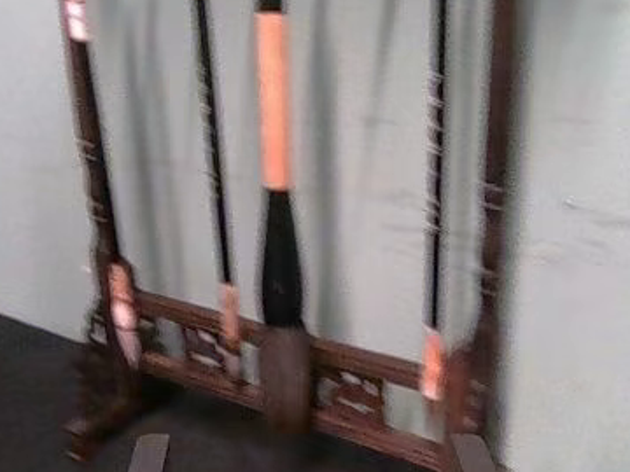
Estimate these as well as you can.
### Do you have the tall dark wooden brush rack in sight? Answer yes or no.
yes

